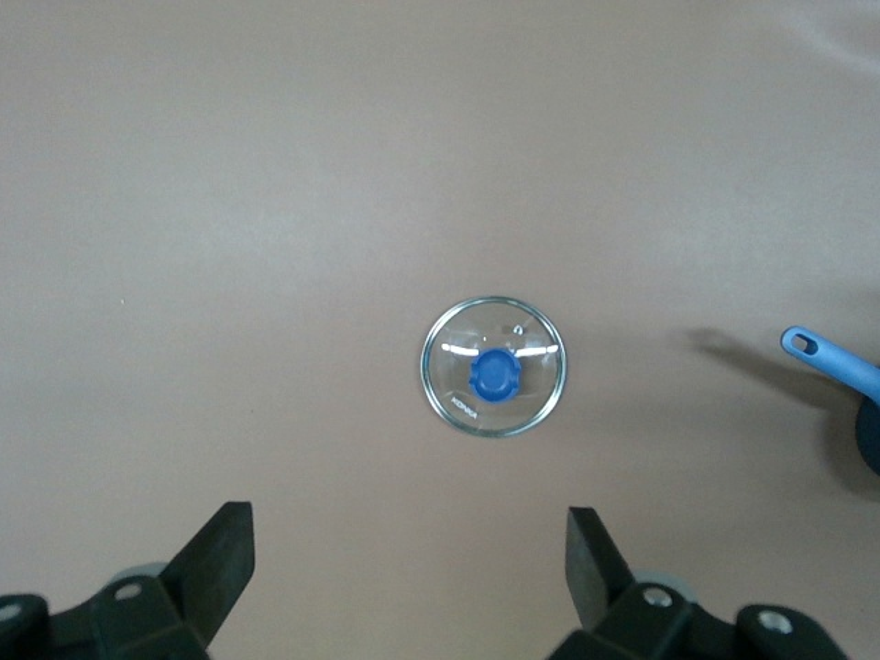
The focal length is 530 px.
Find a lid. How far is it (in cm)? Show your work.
Location: (492, 354)
Endpoints: (421, 366), (565, 366)
Apparent size = 565 − 421 = 144 px
Actual size ≈ 17.4 cm
Depth = focal length × actual size ÷ apparent size = 530 × 17.4 ÷ 144 = 64.0 cm
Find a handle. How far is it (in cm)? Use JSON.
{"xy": [817, 351], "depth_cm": 53.0}
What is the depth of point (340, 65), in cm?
61.3
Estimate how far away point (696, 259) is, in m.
0.624
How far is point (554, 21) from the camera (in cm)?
60.1
